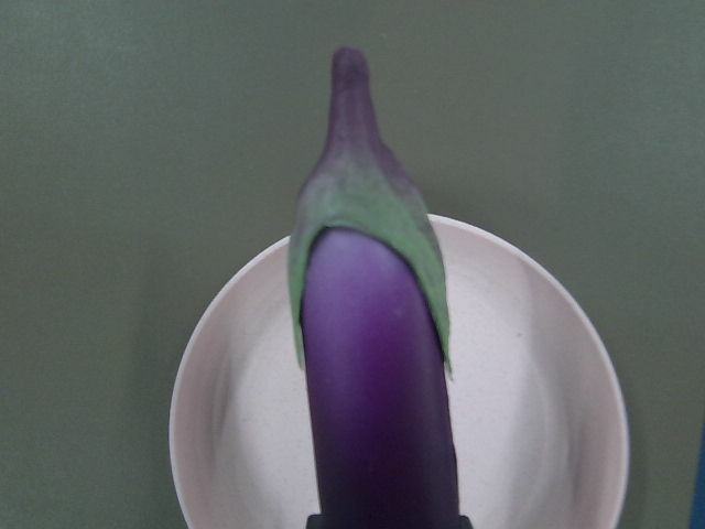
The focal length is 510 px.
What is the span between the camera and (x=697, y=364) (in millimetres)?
245

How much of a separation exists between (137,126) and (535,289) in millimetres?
215

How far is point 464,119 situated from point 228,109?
0.120 meters

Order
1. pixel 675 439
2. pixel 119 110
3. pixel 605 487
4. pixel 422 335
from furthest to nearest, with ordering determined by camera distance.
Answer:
pixel 119 110 > pixel 675 439 > pixel 605 487 > pixel 422 335

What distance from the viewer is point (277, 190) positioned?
0.857 feet

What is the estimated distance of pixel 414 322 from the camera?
0.110 meters

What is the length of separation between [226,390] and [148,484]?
6.9 cm

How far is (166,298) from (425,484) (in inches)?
6.95

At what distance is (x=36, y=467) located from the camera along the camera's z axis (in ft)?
0.872

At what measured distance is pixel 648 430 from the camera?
246 millimetres

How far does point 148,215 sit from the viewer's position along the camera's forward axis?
10.44 inches

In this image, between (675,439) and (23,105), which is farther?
(23,105)

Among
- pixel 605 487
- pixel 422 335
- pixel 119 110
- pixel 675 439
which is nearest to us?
pixel 422 335

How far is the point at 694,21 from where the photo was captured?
25.0 centimetres

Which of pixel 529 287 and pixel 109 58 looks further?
pixel 109 58

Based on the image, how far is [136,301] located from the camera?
0.868ft

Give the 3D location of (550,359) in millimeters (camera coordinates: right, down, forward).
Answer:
(91, 43, 236)

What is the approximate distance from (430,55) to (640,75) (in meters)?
0.104

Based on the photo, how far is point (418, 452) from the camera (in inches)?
4.71

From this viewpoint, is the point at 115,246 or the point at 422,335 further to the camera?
the point at 115,246

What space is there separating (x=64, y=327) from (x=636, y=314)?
0.948 feet

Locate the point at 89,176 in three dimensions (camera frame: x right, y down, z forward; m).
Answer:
(-0.138, -0.047, 0.268)

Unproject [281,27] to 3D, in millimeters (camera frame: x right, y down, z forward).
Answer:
(-37, -124, 264)
